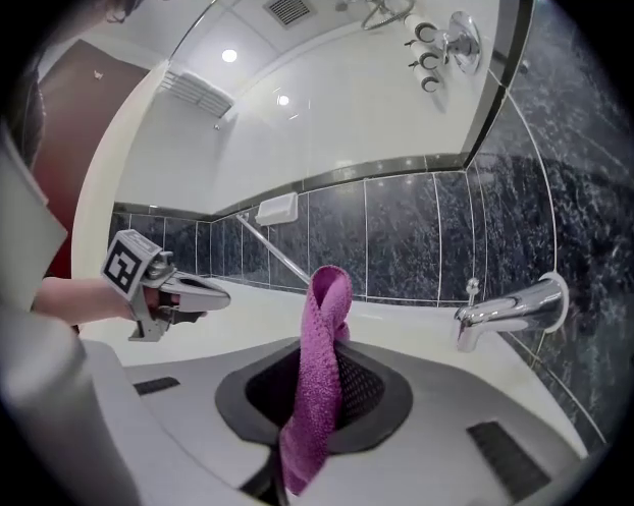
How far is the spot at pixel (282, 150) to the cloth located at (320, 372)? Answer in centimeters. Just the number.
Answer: 85.7
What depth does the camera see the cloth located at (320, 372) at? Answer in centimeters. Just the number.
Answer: 7.0
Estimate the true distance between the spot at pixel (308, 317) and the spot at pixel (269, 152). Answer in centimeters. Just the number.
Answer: 89.8
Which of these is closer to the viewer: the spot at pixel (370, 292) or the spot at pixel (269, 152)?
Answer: spot at pixel (370, 292)
